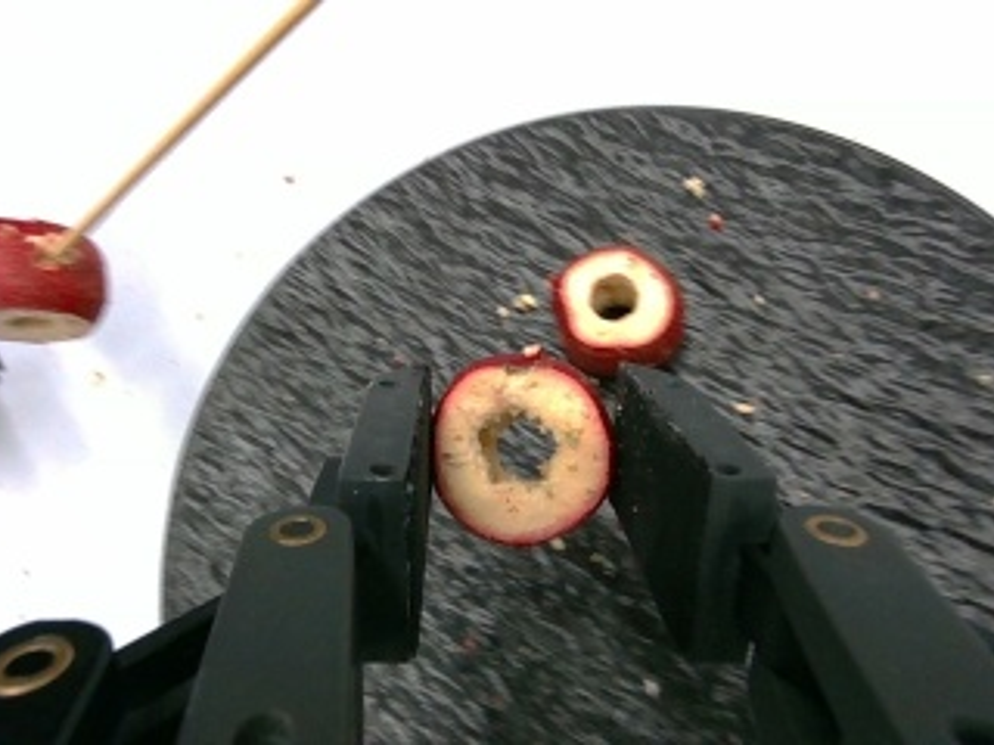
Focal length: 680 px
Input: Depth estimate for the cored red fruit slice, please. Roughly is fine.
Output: 3 inches.
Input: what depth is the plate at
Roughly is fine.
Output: 6 inches.
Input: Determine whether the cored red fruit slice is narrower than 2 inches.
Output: Yes.
